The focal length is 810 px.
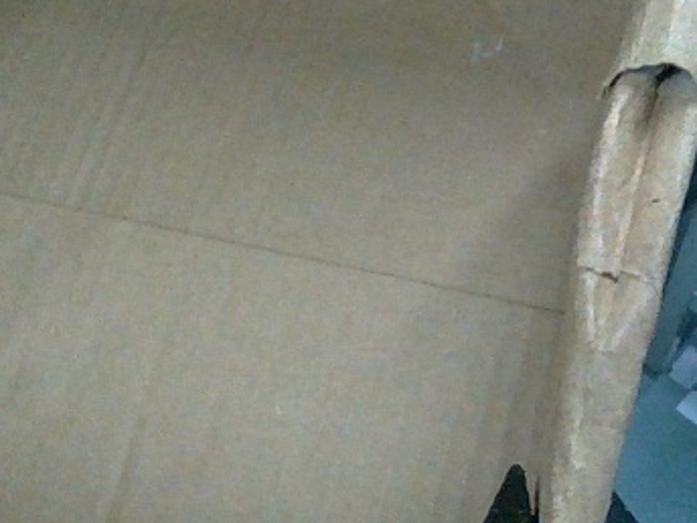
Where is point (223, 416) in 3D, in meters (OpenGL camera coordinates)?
(-0.039, -0.049, -0.264)

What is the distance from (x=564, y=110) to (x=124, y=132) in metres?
0.158

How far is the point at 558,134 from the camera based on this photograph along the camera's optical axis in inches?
10.83

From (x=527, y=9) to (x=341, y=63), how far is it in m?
0.070

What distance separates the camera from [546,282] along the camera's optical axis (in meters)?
0.258

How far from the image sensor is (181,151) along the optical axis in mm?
306

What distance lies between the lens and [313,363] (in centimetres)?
26.4

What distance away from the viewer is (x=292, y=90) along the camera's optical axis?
30.6 cm

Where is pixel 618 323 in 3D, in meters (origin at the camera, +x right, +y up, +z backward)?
(0.024, -0.006, -0.070)

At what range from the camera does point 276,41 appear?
1.034ft

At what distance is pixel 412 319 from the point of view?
10.36 inches

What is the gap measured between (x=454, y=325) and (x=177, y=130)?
126 millimetres

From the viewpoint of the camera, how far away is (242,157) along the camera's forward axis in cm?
30.0

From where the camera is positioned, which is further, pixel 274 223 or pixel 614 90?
pixel 274 223

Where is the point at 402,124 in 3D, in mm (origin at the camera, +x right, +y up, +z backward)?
(19, 48, -291)

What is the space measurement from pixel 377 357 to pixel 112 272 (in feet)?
0.321

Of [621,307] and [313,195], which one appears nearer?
[621,307]

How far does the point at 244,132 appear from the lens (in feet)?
0.995

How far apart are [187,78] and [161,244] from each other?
0.067 meters

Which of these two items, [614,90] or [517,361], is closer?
[614,90]

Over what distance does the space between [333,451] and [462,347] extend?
51 millimetres
